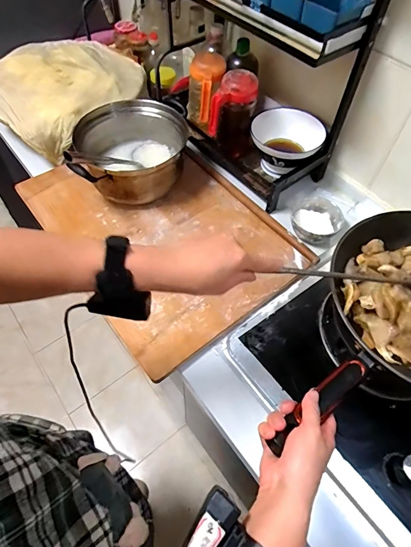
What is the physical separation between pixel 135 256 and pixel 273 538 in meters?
0.30

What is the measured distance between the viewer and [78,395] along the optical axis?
1462mm

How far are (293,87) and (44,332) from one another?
1.49 meters

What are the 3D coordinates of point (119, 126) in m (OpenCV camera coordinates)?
(-0.208, -0.359, 0.880)

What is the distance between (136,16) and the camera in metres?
1.12

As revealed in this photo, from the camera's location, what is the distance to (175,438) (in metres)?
1.39

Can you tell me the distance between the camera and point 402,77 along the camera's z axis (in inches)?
26.65

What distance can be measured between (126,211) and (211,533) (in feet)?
2.11

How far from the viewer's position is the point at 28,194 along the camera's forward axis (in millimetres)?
847

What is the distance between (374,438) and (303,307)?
25.4 centimetres

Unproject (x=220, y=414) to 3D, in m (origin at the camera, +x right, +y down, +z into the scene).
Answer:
(0.026, 0.237, 0.635)

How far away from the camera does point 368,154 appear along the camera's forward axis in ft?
2.75

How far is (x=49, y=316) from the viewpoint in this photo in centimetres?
175.1

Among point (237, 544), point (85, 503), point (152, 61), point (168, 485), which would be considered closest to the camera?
point (85, 503)

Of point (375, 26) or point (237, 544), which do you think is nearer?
point (237, 544)

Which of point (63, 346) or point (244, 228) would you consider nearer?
point (244, 228)

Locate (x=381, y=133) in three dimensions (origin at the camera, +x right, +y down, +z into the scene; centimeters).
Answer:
(38.5, -30.9, 78.4)

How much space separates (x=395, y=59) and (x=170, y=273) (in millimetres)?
620

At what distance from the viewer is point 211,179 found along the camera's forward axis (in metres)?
0.91

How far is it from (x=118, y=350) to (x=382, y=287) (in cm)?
119.3

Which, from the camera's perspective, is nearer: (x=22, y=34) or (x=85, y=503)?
(x=85, y=503)

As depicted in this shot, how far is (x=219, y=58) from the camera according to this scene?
862 mm

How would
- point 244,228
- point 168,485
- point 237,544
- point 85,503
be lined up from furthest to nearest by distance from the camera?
1. point 168,485
2. point 244,228
3. point 237,544
4. point 85,503
